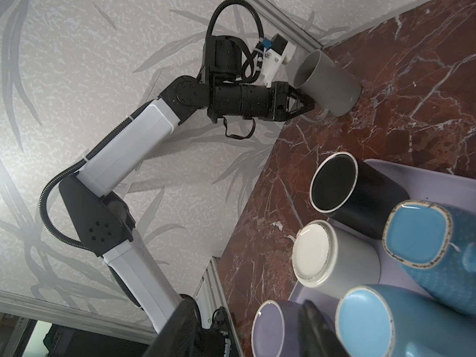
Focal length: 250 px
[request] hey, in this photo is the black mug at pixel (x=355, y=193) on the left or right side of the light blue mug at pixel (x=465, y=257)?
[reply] left
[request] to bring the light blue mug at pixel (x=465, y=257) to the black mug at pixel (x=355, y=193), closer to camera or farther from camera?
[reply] farther
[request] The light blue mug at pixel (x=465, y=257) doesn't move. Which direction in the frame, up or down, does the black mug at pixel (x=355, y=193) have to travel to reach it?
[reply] down
